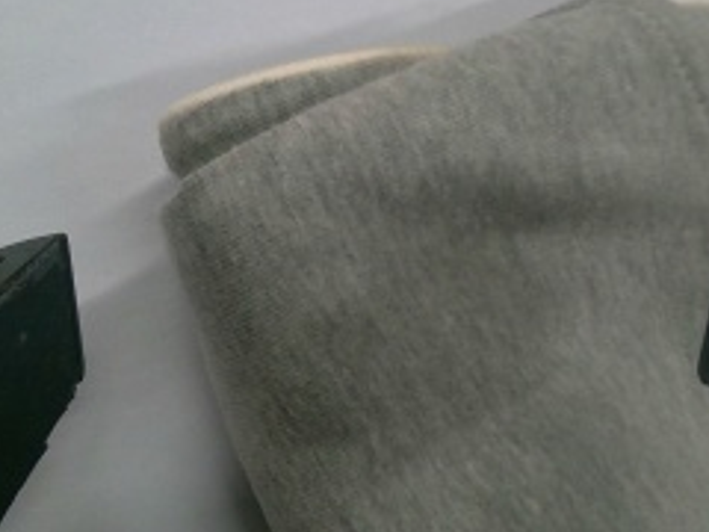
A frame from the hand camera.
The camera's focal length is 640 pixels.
Out of the spot at pixel (217, 359) and the spot at pixel (4, 332), closest to the camera is the spot at pixel (4, 332).
The camera is separated from the spot at pixel (252, 249) by 8.8 cm.
The camera sees the spot at pixel (364, 45) at a depth of 15.1 cm.
The spot at pixel (122, 509) lies at roughly 10.6 cm from the camera.
In this image, the depth of the spot at pixel (447, 376) is roughly 9.9 cm.
